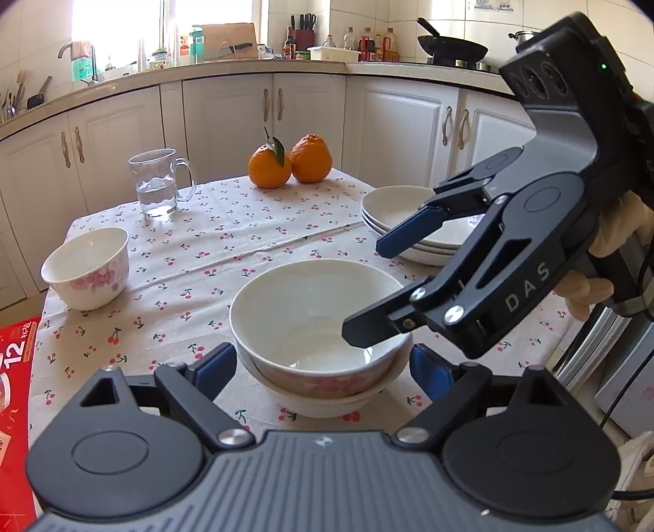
Range to the spot at [207, 322]? A rough figure will do. 0.26 meters
distance from the spot at [205, 139] to the spot at [207, 322]? A rough figure will do. 1.06 meters
Which of the spot at [574, 210] and the spot at [187, 182] is at the greater distance from the camera? the spot at [187, 182]
Estimate the real-world distance between the spot at [574, 210] and the spot at [256, 19]. A rough figure will do. 1.94 meters
Which lies at the greater depth: the spot at [256, 19] or the spot at [536, 276]? the spot at [256, 19]
Which of the spot at [166, 233] and the spot at [205, 139] is at the front, depth-wise? the spot at [166, 233]
